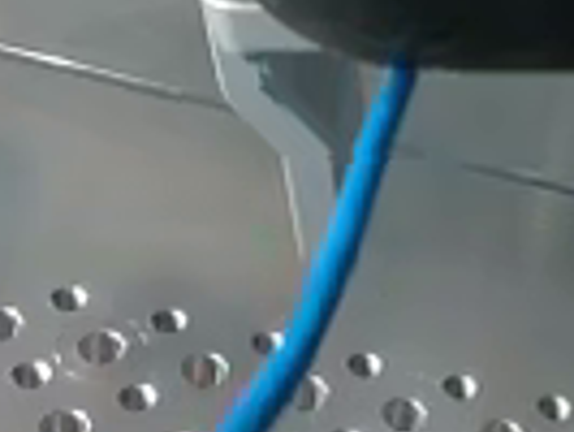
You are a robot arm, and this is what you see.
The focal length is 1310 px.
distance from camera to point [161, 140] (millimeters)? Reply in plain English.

In this image, the depth of point [161, 140] is roughly 312 millimeters.

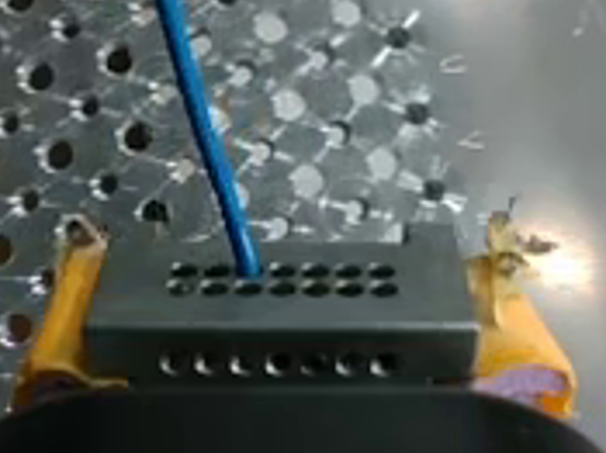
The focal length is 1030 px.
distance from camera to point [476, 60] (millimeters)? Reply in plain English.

In this image, the depth of point [476, 60] is roughly 269 millimeters.

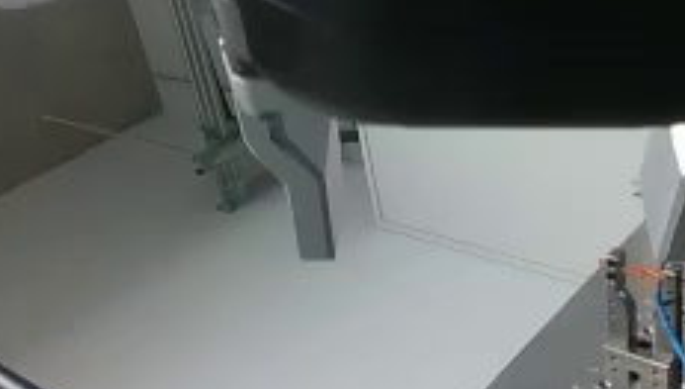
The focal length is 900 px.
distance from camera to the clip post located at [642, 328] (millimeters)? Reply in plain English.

In this image, the depth of the clip post located at [642, 328] is roughly 385 millimeters.

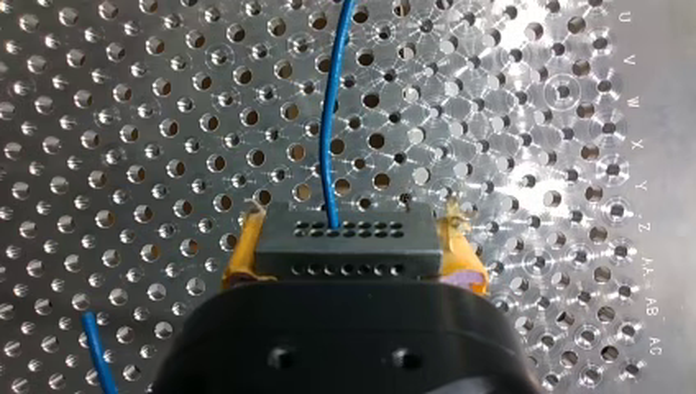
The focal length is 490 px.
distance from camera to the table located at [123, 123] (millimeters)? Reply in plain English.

In this image, the depth of the table located at [123, 123] is roughly 245 millimeters.

